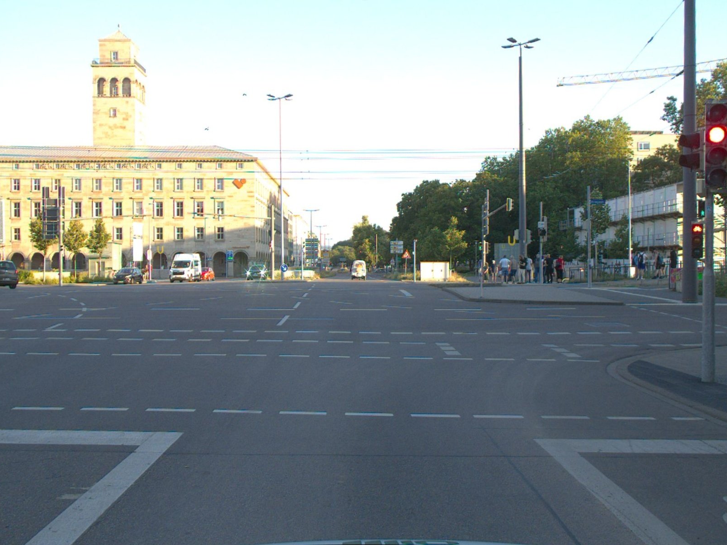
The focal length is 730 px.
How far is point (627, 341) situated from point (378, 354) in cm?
563

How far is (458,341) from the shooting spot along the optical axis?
14817 mm

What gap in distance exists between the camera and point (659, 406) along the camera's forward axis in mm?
8417

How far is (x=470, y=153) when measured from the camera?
3663 cm

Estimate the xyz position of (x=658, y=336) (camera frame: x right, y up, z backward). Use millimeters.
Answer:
(6282, -1296, -15653)

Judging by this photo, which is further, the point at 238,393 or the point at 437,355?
the point at 437,355

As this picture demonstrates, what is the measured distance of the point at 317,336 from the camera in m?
15.2

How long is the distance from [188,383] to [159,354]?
328cm

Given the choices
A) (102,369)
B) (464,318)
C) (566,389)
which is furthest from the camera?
(464,318)

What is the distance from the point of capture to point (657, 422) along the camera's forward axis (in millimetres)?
7601

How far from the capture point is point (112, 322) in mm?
18361

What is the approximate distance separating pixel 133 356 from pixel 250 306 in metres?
12.0

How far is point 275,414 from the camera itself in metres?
7.65

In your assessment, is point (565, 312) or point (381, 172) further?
point (381, 172)

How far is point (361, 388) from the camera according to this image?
9.30m

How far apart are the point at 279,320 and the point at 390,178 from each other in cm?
2133

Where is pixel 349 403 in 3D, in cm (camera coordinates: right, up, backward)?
(-16, -142, -835)

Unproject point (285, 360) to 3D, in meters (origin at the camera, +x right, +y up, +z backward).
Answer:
(-1.24, -1.34, -11.74)

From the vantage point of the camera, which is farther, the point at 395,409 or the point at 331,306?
the point at 331,306

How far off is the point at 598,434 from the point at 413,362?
5025mm

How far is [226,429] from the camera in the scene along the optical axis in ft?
22.9

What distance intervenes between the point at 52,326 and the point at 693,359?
45.4 feet

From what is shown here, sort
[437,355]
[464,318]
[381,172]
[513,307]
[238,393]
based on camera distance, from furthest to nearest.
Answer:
[381,172] → [513,307] → [464,318] → [437,355] → [238,393]
